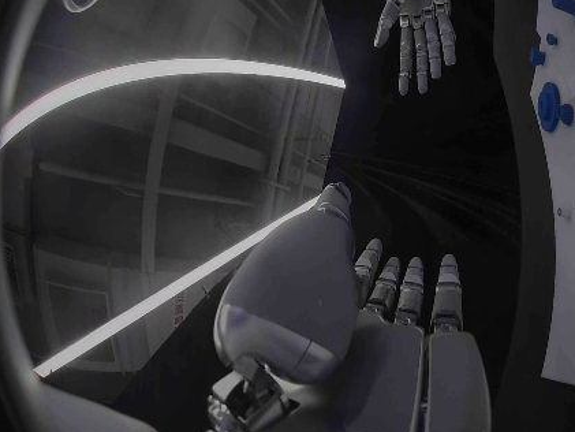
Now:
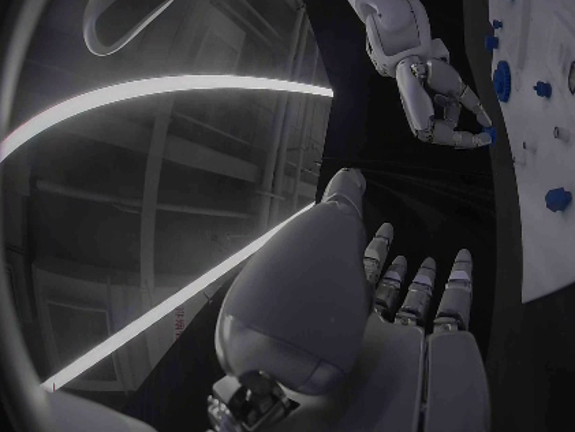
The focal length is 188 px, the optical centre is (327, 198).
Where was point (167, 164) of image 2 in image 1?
[171, 148]
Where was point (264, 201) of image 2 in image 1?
[269, 191]
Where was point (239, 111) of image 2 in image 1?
[247, 97]
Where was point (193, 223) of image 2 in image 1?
[196, 209]
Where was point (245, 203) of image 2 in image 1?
[250, 191]
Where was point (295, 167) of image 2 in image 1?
[302, 157]
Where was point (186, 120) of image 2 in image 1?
[192, 105]
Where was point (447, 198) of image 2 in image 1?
[460, 211]
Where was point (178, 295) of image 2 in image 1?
[177, 284]
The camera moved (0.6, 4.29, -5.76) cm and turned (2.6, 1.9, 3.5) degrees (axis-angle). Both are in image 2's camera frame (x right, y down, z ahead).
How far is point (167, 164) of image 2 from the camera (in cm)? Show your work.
Match in image 1: (171, 148)
Lens distortion: too large to triangulate
Estimated depth ≈ 158.4 cm
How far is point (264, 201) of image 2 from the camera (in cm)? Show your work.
Match in image 1: (269, 191)
Lens distortion: small
Corrected for the turn = (269, 191) rotated by (-2.6, -1.9, -3.5) degrees = (262, 203)
Parallax in x = 262 - 264 = -2 px, too small to triangulate
Estimated depth ≈ 228.2 cm
